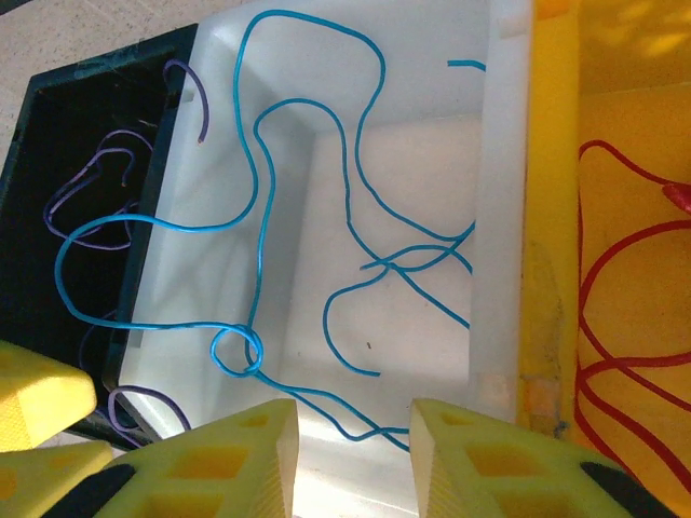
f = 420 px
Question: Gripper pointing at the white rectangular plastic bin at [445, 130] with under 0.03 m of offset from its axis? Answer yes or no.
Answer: No.

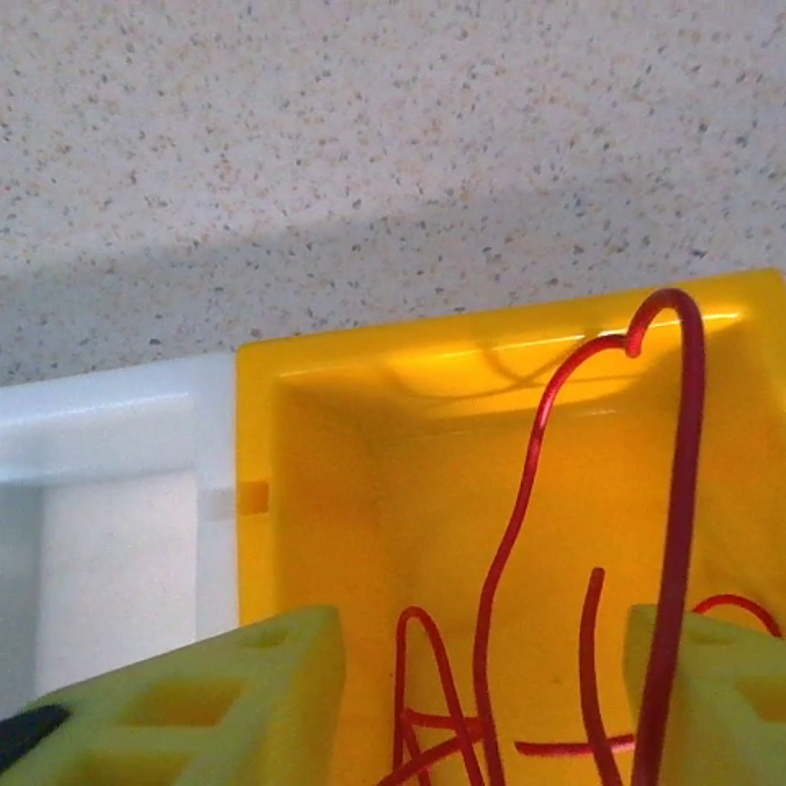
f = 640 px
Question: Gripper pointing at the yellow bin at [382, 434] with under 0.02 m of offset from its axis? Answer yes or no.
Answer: No.

